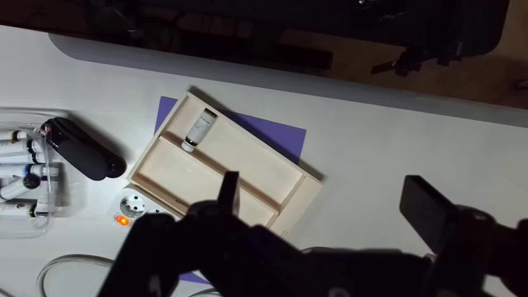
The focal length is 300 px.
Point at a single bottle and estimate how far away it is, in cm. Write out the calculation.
Position in the image: (202, 126)
Opposite edges: (185, 150), (212, 111)
Span in pixels = √((212 - 185)² + (150 - 111)²) = 47 px
True span ≈ 7.8 cm
Distance from the camera = focal length × true span / span in pixels = 300 × 7.8 / 47 = 49.8 cm
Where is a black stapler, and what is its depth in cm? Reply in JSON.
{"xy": [84, 150], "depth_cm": 46.4}
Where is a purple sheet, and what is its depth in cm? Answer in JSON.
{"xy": [268, 134], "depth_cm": 52.9}
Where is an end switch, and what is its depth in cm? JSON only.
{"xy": [122, 220], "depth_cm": 49.9}
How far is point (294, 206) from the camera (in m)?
0.54
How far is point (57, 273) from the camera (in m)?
0.55
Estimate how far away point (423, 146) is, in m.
0.56
